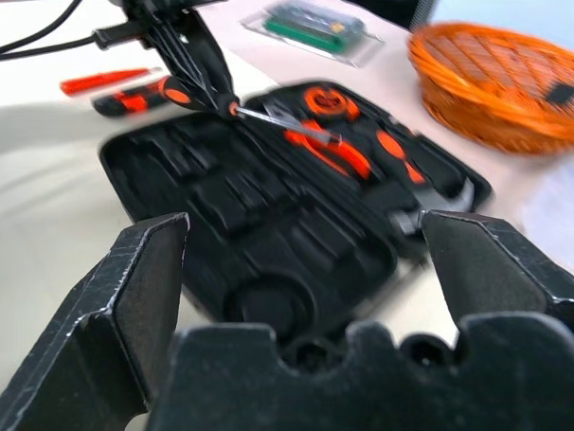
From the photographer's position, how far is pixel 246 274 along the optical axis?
0.251 m

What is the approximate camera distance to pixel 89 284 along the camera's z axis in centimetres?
6.1

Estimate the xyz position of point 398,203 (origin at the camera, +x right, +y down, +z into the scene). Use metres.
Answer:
(0.093, -0.010, 0.316)

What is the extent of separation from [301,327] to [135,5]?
24.8cm

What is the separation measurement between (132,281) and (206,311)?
0.171 m

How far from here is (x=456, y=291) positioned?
0.282 ft

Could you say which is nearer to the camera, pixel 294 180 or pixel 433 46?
pixel 294 180

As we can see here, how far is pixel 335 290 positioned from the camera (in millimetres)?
252

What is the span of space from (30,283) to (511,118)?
429mm

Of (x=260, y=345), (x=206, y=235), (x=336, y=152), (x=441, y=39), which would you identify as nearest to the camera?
(x=260, y=345)

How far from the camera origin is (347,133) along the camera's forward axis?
14.94 inches

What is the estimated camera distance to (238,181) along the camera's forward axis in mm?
311

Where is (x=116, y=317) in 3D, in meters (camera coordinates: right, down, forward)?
(-0.026, 0.016, 0.057)

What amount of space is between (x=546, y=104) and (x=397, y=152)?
0.843ft

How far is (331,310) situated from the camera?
0.240 metres

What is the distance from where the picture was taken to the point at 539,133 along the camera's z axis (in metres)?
0.371

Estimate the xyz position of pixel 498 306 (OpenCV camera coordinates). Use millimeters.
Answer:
(39, 17, 70)

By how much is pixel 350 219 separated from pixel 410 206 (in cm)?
5.9

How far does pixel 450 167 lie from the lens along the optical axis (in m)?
0.361

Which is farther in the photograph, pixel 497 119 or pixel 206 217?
pixel 497 119

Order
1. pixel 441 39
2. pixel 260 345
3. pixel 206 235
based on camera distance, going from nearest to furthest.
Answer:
pixel 260 345, pixel 206 235, pixel 441 39

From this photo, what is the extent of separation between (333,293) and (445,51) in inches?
17.40

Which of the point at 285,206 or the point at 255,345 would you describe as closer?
the point at 255,345
